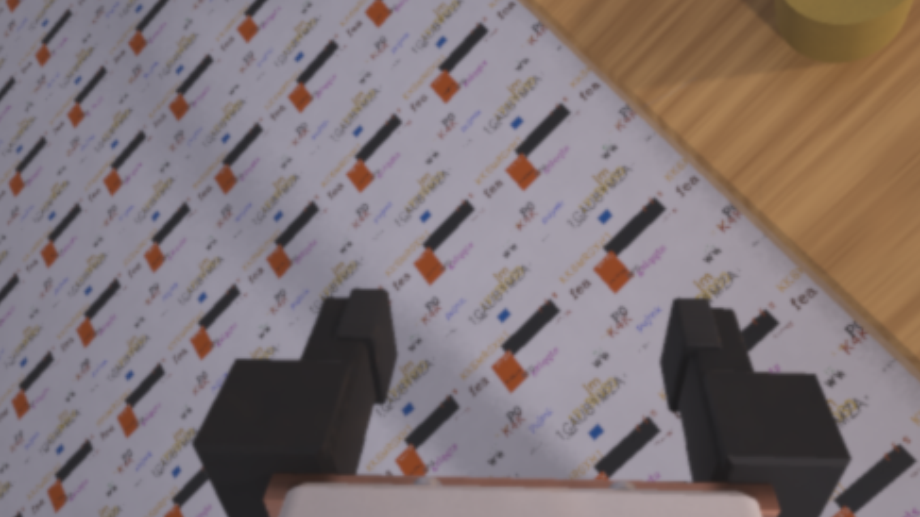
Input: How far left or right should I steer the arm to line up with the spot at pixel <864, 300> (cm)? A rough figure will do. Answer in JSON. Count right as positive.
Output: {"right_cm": 9}
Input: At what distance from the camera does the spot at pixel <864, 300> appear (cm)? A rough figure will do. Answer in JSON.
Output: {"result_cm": 16}
